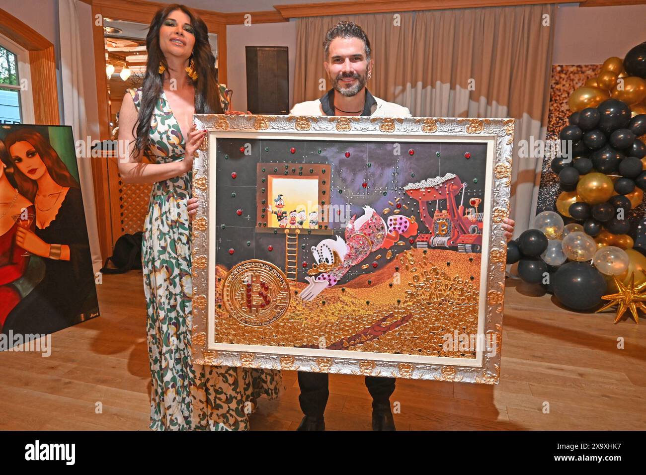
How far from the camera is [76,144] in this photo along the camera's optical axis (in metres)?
4.50

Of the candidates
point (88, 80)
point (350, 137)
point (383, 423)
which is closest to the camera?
point (350, 137)

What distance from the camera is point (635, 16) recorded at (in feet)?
14.3

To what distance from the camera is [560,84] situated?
4.64 metres

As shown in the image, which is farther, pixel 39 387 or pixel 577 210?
pixel 577 210

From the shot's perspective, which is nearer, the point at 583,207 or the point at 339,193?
the point at 339,193

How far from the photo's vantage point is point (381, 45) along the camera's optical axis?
4988 mm

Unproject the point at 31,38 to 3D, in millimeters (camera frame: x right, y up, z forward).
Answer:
(-2691, 1835, 3938)

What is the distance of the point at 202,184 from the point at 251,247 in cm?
27

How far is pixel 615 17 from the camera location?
440cm

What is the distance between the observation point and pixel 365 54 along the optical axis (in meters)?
1.75

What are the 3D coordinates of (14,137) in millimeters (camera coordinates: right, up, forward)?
(-1860, 600, 2572)

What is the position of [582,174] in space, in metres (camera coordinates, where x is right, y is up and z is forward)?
(2.36, 0.57, 3.89)

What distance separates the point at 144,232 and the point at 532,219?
172 inches

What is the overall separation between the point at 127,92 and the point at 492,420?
7.59 feet

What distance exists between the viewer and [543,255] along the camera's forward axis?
13.2 feet

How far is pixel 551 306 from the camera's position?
388 cm

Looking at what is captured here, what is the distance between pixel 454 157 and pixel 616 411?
188cm

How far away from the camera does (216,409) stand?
6.02ft

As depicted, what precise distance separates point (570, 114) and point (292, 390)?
425 cm

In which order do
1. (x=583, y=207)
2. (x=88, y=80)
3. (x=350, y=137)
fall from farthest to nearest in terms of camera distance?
(x=88, y=80) → (x=583, y=207) → (x=350, y=137)

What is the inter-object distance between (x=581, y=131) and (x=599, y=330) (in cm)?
174

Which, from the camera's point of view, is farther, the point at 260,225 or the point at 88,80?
the point at 88,80
